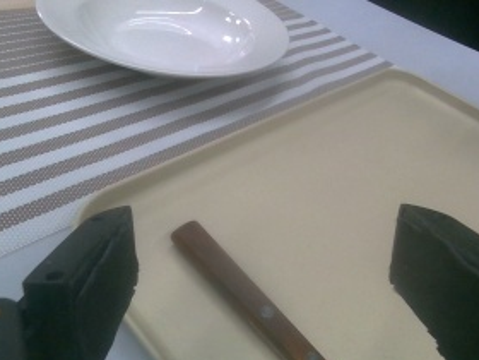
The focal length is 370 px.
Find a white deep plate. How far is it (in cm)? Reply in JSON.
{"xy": [199, 38], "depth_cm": 36.0}
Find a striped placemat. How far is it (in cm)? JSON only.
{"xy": [14, 124], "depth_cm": 24.0}
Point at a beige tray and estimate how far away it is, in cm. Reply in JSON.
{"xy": [295, 191], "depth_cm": 24.3}
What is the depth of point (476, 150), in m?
0.325
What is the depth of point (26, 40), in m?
0.312
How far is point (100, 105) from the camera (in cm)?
26.9
